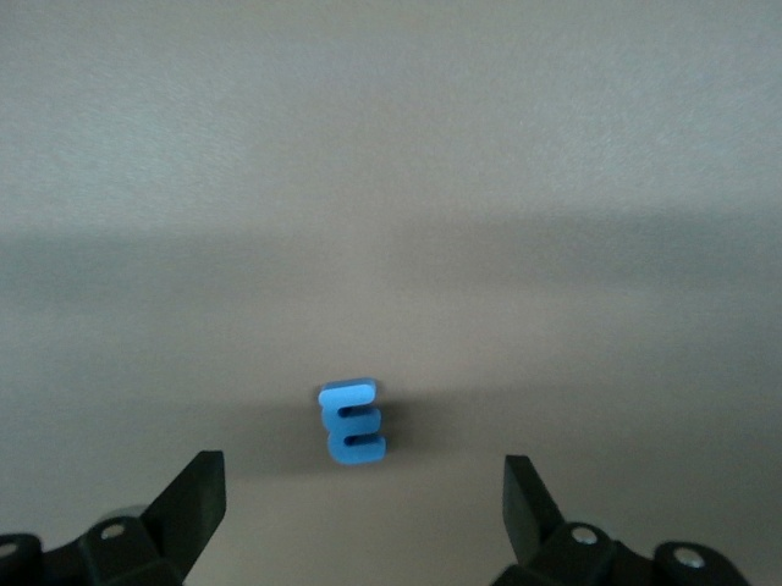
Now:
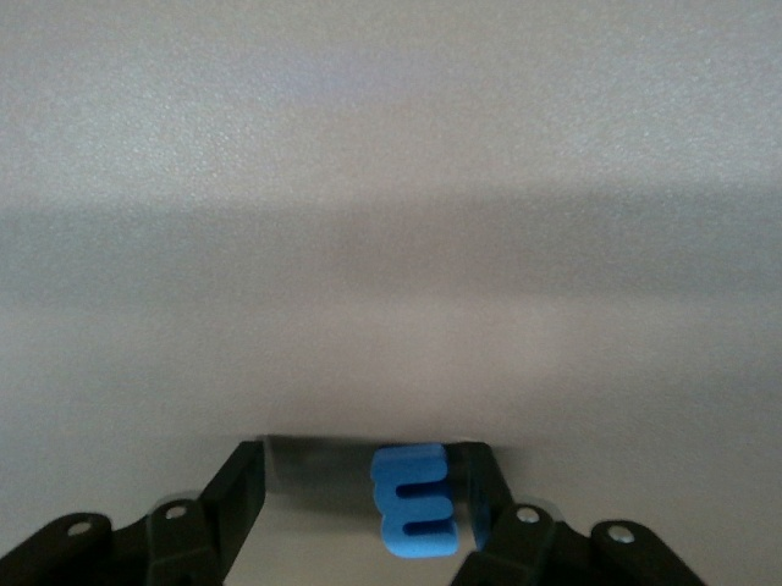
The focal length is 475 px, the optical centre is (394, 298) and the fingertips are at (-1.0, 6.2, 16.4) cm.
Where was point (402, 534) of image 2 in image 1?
[343, 445]
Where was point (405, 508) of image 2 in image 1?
[345, 425]
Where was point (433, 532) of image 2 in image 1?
[366, 443]
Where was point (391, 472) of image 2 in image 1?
[334, 398]
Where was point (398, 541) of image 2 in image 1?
[341, 451]
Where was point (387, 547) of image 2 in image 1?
[333, 457]
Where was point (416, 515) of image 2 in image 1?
[353, 431]
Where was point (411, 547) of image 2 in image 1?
[350, 456]
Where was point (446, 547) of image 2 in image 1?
[376, 454]
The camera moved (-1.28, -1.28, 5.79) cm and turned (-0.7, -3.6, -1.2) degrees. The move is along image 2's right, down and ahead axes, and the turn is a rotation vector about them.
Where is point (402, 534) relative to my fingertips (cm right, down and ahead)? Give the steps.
In image 1: (343, 445)
Lens distortion: small
Corrected for the turn = (343, 445) rotated by (0.7, 3.6, 1.2) degrees = (370, 437)
Shift in y = 437 − 534 = -97 px
Pixels from centre = 437 − 298 = 139 px
Depth = (focal length × move down − pixels from centre × move ahead) ÷ shift = (475 × (-1.28) − 139 × 5.79) ÷ (-97) = (-608 − 804.81) ÷ (-97) = -1412.81 ÷ (-97) = 14.6 cm
Right of the camera = (x − centre x) × depth ÷ focal length = (402 − 394) × 14.6 ÷ 475 = 0.2 cm
Down from the camera = (y − centre y) × depth ÷ focal length = (534 − 298) × 14.6 ÷ 475 = 7.3 cm
Offset = (right, down, depth) − fingertips = (0.2, 7.3, 14.6) − (-1.0, 6.2, 16.4) = (1.2, 1.1, -1.8) cm
Between the fingers? yes
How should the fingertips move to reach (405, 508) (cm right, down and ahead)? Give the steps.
In image 1: (345, 425)
Lens distortion: small
Corrected for the turn = (345, 425) rotated by (0.7, 3.6, 1.2) degrees = (373, 417)
Shift in y = 417 − 508 = -91 px
Pixels from centre = 417 − 298 = 119 px
Depth = (focal length × move down − pixels from centre × move ahead) ÷ shift = (475 × (-1.28) − 119 × 5.79) ÷ (-91) = (-608 − 689.01) ÷ (-91) = -1297.01 ÷ (-91) = 14.3 cm
Right of the camera = (x − centre x) × depth ÷ focal length = (405 − 394) × 14.3 ÷ 475 = 0.3 cm
Down from the camera = (y − centre y) × depth ÷ focal length = (508 − 298) × 14.3 ÷ 475 = 6.3 cm
Offset = (right, down, depth) − fingertips = (0.3, 6.3, 14.3) − (-1.0, 6.2, 16.4) = (1.3, 0.1, -2.1) cm
Between the fingers? yes
